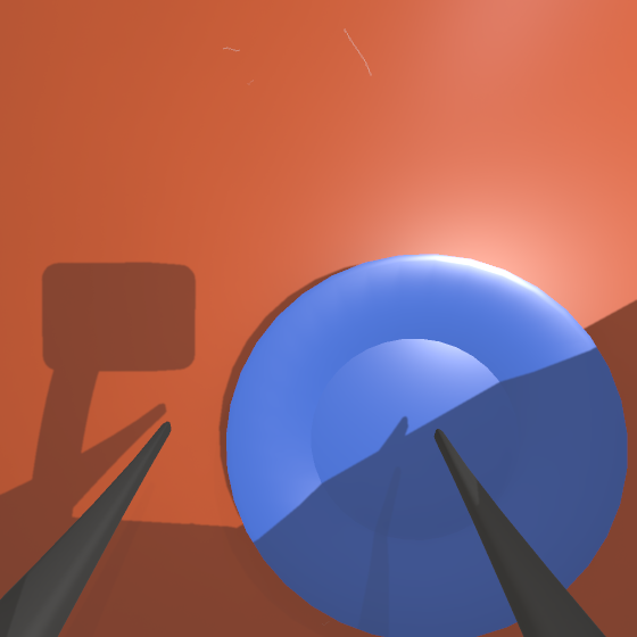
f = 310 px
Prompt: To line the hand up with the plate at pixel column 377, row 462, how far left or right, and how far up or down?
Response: 34 mm to the right; 32 mm down

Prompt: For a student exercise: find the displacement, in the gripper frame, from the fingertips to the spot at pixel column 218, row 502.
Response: 45 mm to the left; 58 mm down; 9 mm forward

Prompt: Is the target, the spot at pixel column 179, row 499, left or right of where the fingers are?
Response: left

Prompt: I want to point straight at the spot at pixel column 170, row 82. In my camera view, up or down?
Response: up

